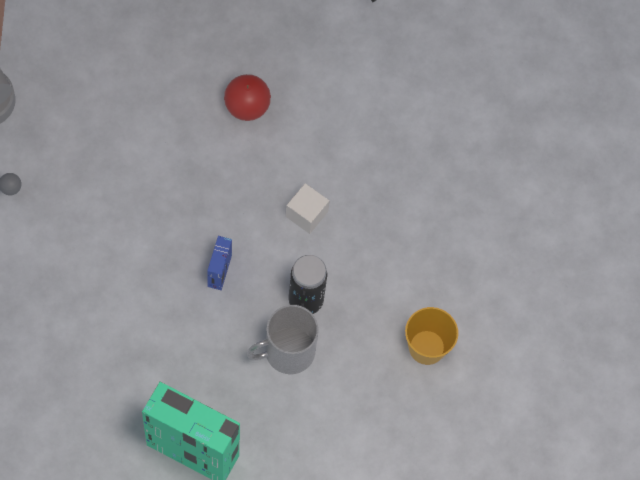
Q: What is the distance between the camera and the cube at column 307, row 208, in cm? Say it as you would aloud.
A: three hundred twenty-four centimetres
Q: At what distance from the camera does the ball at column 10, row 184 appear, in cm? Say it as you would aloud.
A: three hundred twenty-five centimetres
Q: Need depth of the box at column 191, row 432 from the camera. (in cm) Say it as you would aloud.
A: two hundred ninety-three centimetres
